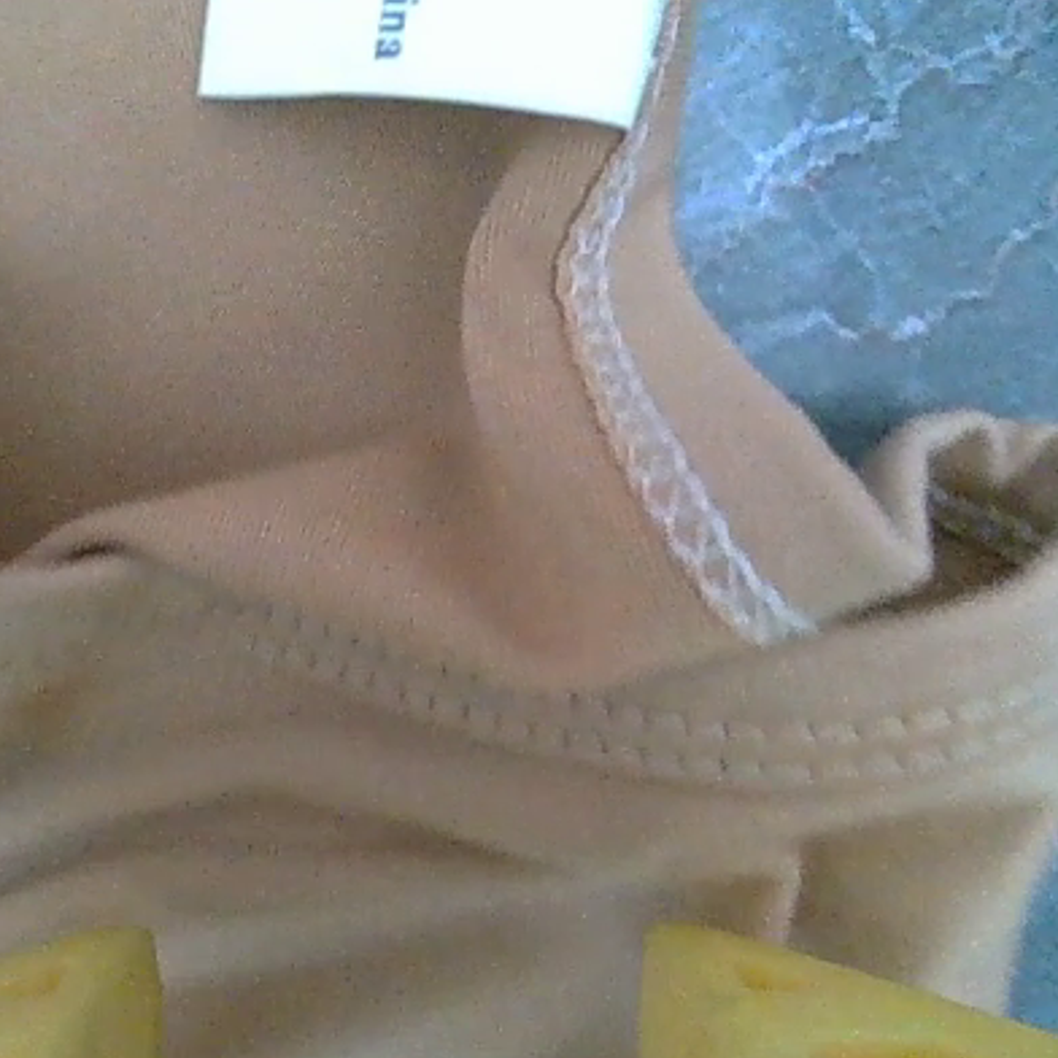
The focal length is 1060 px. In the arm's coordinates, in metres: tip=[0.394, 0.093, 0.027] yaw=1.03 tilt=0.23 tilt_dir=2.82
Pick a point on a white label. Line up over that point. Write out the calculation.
White label: pixel (425, 20)
Where the gripper would land: (403, 917)
Offset right in the image ≈ 0.002 m
Offset up in the image ≈ 0.079 m
Image right, in the arm's axes = (cos(yaw), sin(yaw)) = (cos(1.03), sin(1.03)) = (0.515, 0.857)
Image up, in the arm's axes = (-sin(yaw), cos(yaw)) = (-0.857, 0.515)
Move = offset right × image right + offset up × image up = 0.002 × (0.515, 0.857) + 0.079 × (-0.857, 0.515) = (-0.067, 0.042) m
New position = tip + move = (0.394, 0.093) + (-0.067, 0.042) = (0.327, 0.135) m
Distance to move = √((-0.067)² + 0.042²) = 0.079 m
Lined up to begin with (within 0.02 m)? 0.079 ≥ 0.02, so no
